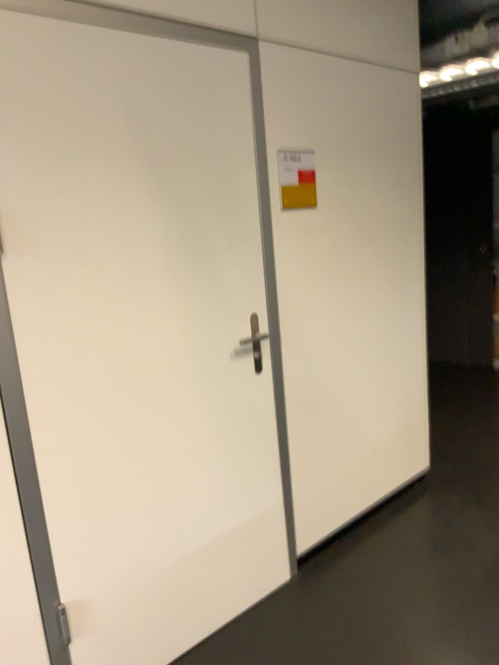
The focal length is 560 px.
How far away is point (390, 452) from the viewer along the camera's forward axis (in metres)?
2.83

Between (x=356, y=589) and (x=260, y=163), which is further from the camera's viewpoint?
(x=356, y=589)

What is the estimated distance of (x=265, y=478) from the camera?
2189 millimetres

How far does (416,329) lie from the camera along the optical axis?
2.89m

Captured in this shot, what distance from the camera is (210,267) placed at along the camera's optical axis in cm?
192

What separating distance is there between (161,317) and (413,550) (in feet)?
5.02

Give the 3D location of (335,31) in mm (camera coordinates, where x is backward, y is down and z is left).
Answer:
(-2264, -1208, -342)

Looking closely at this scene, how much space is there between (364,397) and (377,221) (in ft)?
2.69

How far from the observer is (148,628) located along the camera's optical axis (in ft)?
6.08

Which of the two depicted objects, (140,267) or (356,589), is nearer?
(140,267)

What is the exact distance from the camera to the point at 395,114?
103 inches

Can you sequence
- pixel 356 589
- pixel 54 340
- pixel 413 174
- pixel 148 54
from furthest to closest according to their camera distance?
1. pixel 413 174
2. pixel 356 589
3. pixel 148 54
4. pixel 54 340

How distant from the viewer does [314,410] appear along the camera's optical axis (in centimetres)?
237

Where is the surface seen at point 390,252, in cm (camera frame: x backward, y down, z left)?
(-268, -37, -66)

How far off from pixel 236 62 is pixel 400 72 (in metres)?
1.04

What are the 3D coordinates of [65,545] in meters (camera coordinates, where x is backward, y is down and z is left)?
(-1.63, 0.62, 0.54)

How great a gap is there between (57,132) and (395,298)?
1776 millimetres

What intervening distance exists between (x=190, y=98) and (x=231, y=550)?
160 cm

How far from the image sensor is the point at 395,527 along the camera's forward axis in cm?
262

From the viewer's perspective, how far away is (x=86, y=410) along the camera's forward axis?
1.64m

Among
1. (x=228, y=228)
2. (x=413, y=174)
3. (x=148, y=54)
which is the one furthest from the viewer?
(x=413, y=174)

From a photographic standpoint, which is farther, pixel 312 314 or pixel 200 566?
pixel 312 314

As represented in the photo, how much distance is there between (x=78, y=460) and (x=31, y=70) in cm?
107
